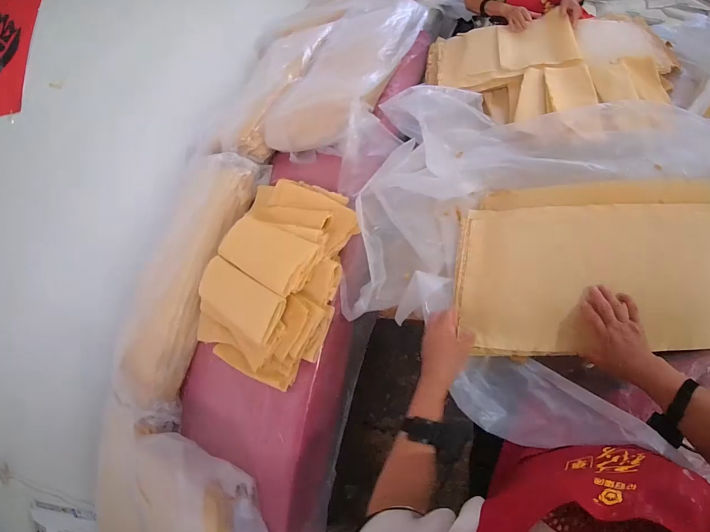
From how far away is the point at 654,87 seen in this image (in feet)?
1.85

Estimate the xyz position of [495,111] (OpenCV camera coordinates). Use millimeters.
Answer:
(370, -429, 834)

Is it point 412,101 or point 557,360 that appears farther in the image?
point 412,101

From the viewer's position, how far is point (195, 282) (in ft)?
2.86

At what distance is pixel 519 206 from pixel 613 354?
34.4 centimetres

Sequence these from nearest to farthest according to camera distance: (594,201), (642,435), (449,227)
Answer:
(642,435) < (594,201) < (449,227)

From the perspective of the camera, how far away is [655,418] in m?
0.36

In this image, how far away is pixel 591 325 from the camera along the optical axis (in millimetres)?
457

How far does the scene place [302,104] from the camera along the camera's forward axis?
3.169 feet

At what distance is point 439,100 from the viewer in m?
0.70

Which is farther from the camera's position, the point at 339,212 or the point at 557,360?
the point at 339,212

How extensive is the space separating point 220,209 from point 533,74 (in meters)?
0.93

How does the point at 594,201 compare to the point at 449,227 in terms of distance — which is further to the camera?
the point at 449,227

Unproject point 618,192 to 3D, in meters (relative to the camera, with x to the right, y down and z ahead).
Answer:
(0.495, -0.143, 0.515)

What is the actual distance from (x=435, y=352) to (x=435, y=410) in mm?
93

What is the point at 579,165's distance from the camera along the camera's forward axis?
0.57m

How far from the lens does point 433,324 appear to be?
21.74 inches

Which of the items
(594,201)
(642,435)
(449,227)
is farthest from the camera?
(449,227)

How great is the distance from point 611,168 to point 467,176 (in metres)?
0.31

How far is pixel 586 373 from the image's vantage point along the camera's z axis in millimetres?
493

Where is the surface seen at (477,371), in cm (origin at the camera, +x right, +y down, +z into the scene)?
(21.6, 19.2, 58.3)

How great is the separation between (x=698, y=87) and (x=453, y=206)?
860mm

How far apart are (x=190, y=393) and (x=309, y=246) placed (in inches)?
21.19
